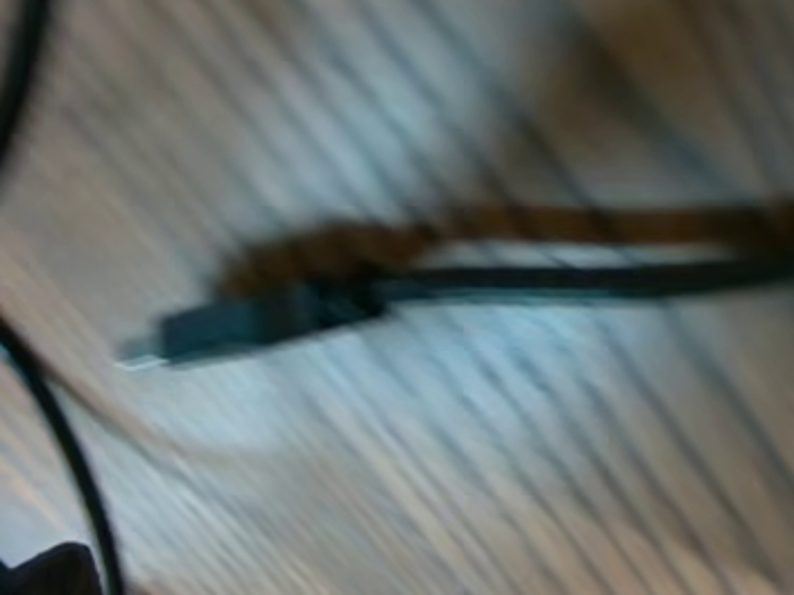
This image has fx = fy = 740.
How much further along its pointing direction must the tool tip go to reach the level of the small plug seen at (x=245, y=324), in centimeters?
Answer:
Roughly 1.8 centimeters.
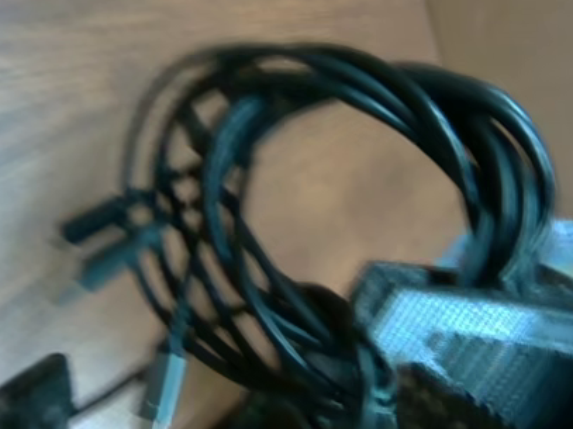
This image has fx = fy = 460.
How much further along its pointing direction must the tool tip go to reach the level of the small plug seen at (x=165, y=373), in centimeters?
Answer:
Roughly 4.0 centimeters.
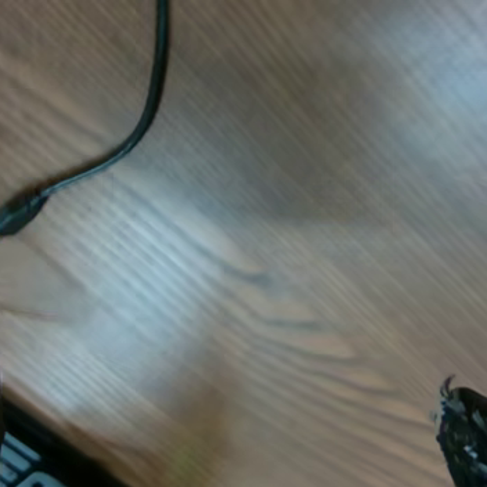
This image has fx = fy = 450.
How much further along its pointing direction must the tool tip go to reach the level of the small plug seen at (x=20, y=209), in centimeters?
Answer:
Roughly 14.4 centimeters.
